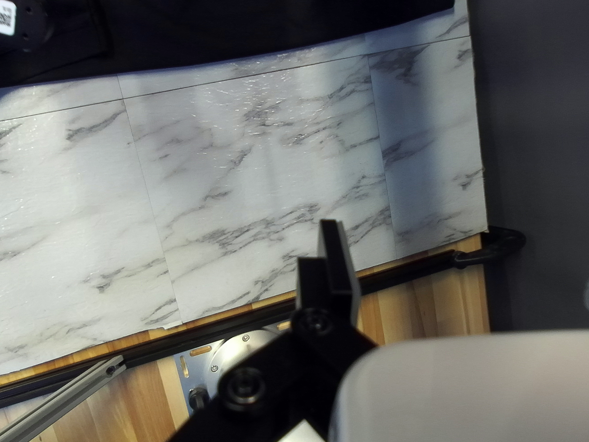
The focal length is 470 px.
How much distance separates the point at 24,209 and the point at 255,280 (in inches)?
11.01

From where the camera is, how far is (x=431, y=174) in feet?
2.153

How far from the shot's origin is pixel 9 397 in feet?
1.681

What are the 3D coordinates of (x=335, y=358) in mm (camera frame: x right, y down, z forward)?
(8, 28, 95)

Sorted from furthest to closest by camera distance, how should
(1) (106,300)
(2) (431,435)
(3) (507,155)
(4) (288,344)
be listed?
1. (3) (507,155)
2. (1) (106,300)
3. (4) (288,344)
4. (2) (431,435)

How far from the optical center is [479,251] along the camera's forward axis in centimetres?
67.4

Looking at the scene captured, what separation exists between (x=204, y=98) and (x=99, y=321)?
0.958 feet

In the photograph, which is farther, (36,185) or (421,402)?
(36,185)

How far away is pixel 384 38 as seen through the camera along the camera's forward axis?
1.977 ft

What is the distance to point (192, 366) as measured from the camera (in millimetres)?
587

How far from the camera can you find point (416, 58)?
0.621 meters

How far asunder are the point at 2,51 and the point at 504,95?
60.9 centimetres

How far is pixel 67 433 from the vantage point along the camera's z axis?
554mm

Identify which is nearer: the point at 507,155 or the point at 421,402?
the point at 421,402

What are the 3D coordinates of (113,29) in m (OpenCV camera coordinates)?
(-0.194, -0.204, 0.494)

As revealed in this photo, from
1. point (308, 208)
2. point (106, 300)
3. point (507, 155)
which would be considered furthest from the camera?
point (507, 155)

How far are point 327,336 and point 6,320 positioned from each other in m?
0.532

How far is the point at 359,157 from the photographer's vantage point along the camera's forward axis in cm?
61.8

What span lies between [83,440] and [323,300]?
57.9cm

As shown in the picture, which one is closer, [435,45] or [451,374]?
[451,374]

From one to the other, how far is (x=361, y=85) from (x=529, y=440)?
1.896 feet

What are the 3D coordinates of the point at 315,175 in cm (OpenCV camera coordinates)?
(2.7, -5.8, 60.2)

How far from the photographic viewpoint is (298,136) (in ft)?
1.925
